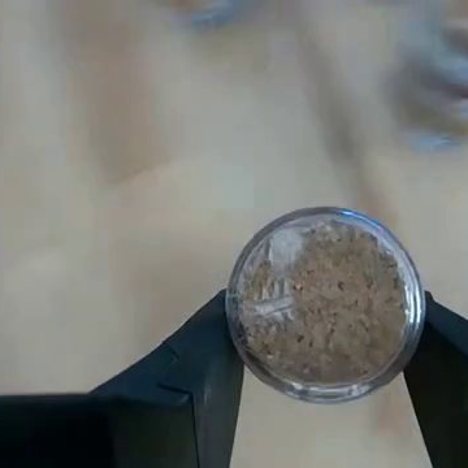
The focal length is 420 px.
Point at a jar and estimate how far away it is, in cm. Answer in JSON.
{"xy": [324, 299], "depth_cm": 7.8}
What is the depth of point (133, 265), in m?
0.15
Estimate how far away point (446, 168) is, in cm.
13.9
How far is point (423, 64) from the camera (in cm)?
14.2
